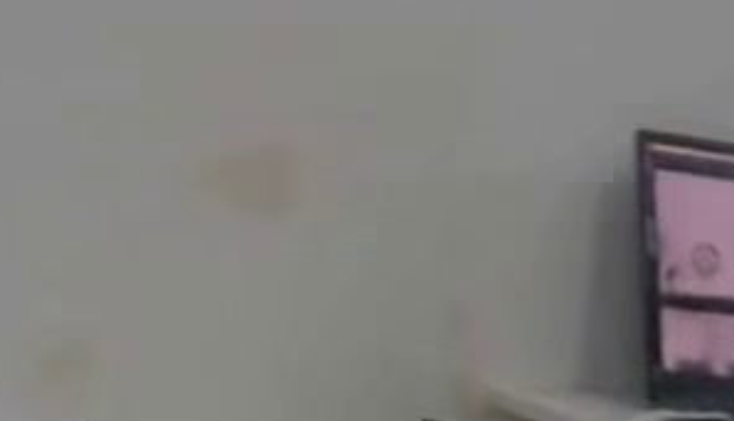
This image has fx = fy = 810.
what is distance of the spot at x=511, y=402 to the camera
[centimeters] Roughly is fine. 76
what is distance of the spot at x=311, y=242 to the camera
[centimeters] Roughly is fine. 73
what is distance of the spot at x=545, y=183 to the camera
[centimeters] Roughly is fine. 82
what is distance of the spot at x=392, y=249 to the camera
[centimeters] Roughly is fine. 76
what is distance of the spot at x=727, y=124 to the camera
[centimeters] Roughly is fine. 89
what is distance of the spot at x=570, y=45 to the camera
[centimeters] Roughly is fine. 83
